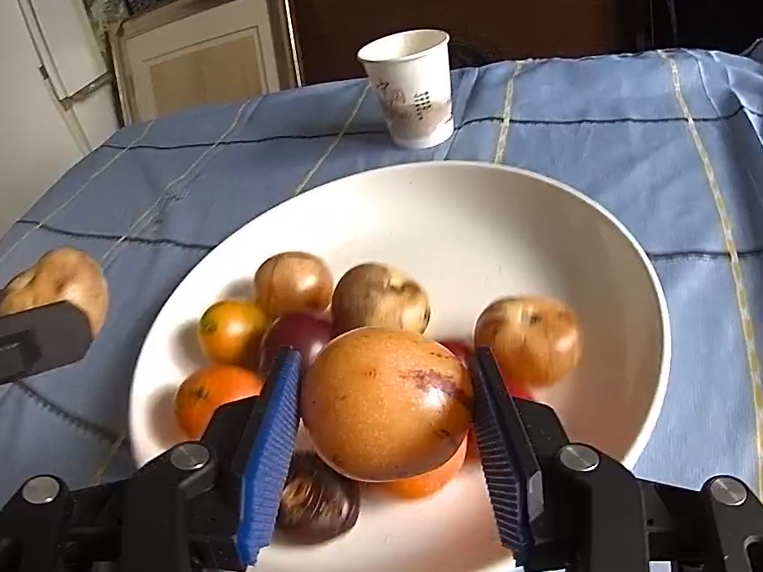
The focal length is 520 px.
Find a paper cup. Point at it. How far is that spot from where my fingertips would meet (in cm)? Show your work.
Where the fingertips would meet: at (391, 373), depth ≈ 12.9 cm
Paper cup: at (409, 62), depth ≈ 36.6 cm
Ahead = object depth - fingertip depth = 36.6 - 12.9 = 23.7 cm
Right of the fingertips ≈ 1.5 cm
Down from the fingertips ≈ -16.1 cm
Distance = √(ahead² + right² + down²) = √(23.7² + 1.5² + (-16.1)²) = 28.7 cm
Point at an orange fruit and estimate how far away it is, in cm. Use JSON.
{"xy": [209, 386], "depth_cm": 20.3}
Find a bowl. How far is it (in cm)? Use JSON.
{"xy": [483, 232], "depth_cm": 29.7}
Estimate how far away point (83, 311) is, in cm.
13.4
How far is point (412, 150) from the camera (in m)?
0.422
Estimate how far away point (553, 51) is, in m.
1.113
